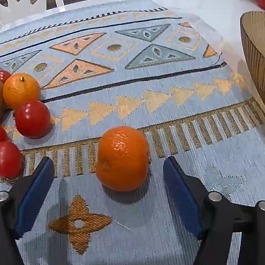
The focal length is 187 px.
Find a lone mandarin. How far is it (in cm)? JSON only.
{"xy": [122, 157], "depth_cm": 10.1}
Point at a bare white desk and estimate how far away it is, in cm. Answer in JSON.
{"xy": [207, 6], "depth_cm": 35.2}
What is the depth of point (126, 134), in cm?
10.8
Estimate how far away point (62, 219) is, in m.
0.11
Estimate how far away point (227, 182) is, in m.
0.11
